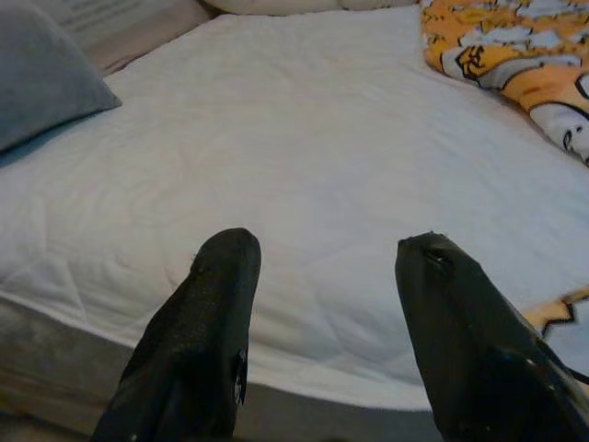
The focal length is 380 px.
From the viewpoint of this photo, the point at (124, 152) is 23.4 in away.
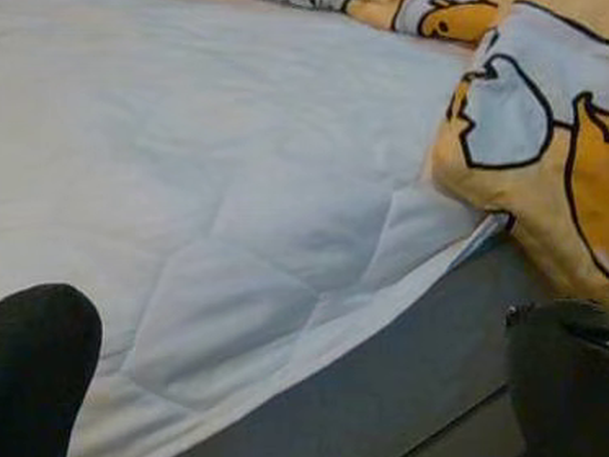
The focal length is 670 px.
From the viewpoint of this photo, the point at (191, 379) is 16.2 in away.
